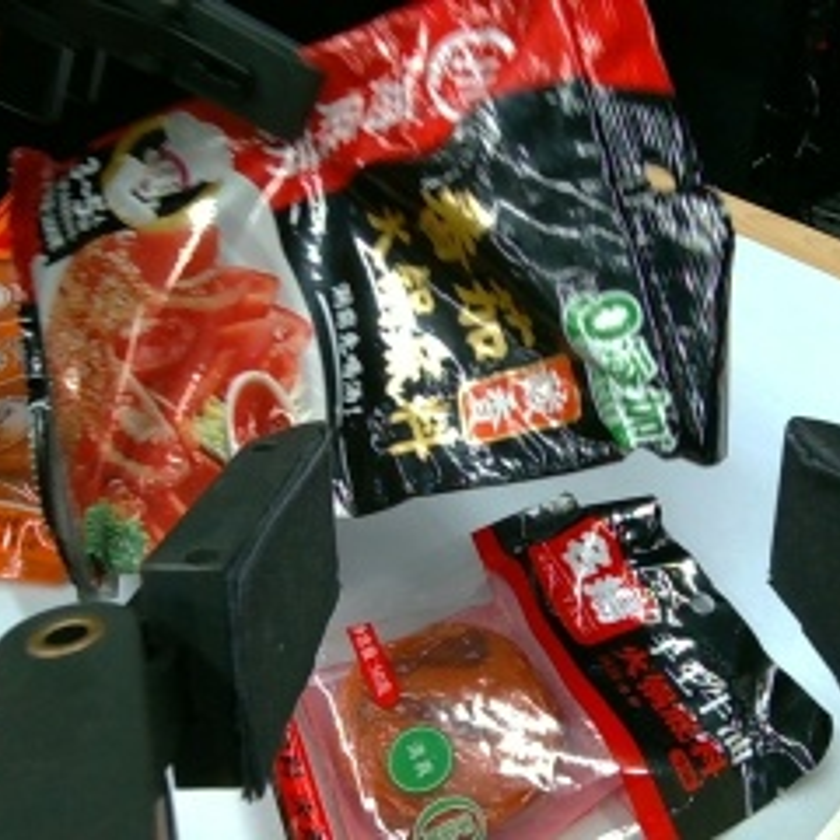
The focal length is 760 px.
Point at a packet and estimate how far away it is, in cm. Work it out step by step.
Pixel: (495, 334)
Edges: (39, 331), (720, 202)
Size in pixels = sqrt((720 - 39)^2 + (331 - 202)^2) = 693 px
Actual size: about 19.6 cm
Distance from the camera = focal length * actual size / size in pixels = 760 * 19.6 / 693 = 21.5 cm
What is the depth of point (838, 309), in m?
0.387
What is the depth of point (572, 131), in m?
0.201
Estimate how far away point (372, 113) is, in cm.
21.4
